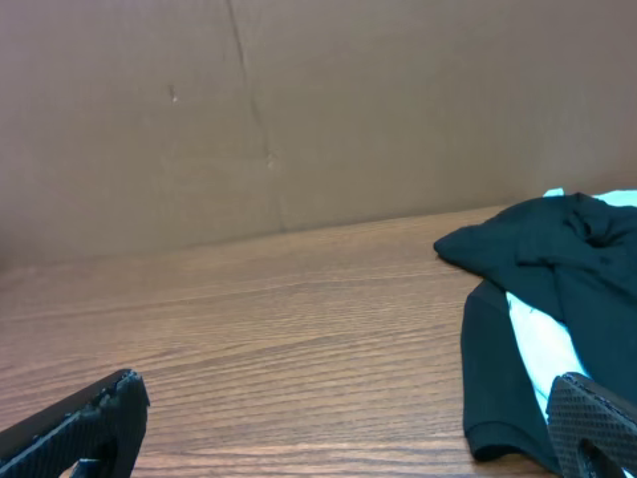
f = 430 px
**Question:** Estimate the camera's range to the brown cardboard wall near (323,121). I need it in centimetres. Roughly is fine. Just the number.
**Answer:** 57

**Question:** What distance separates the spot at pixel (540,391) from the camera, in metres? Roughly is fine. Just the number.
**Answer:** 0.30

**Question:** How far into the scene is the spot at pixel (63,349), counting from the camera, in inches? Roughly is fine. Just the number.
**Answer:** 19

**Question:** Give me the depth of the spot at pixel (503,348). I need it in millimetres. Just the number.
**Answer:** 336

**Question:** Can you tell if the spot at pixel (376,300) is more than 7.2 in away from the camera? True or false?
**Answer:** True.

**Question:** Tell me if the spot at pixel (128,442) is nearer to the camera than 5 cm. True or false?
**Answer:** False.

